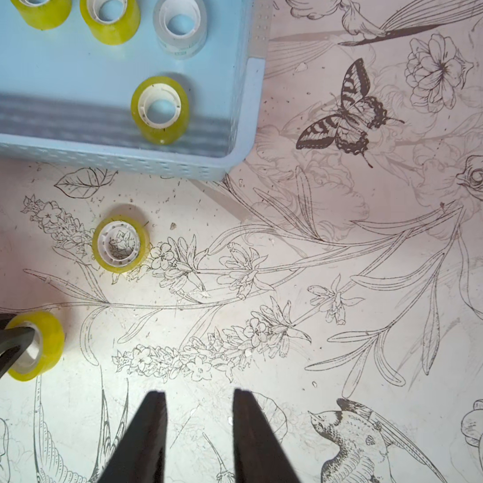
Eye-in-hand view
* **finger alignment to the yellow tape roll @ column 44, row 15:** Left by 13.9 cm, then up by 13.5 cm
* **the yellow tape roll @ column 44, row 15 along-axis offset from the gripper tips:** 25.4 cm
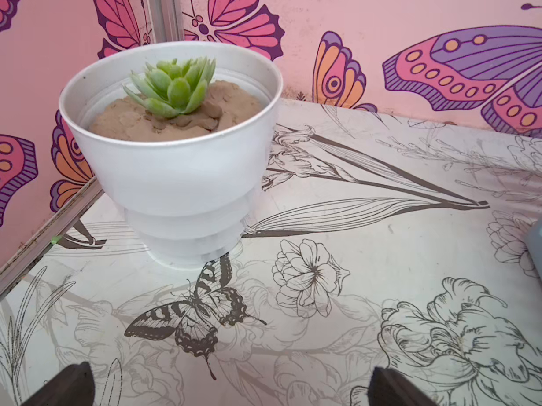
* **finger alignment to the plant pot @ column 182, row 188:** Left by 2.6 cm, then up by 3.0 cm
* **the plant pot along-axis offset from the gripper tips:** 8.1 cm
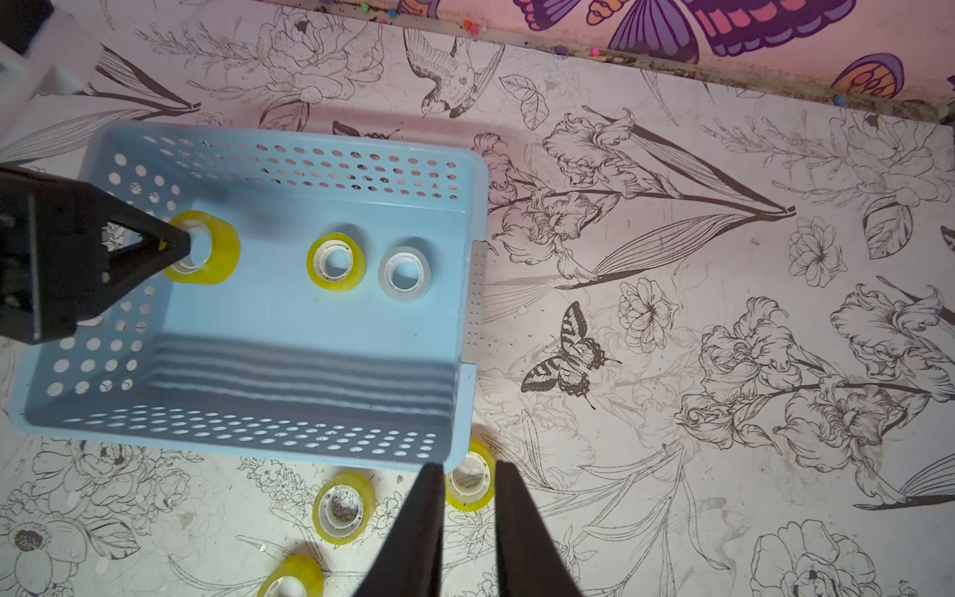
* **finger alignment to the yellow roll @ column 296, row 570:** Left by 13.7 cm, then down by 21.0 cm
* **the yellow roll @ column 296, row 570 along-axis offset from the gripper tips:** 8.0 cm
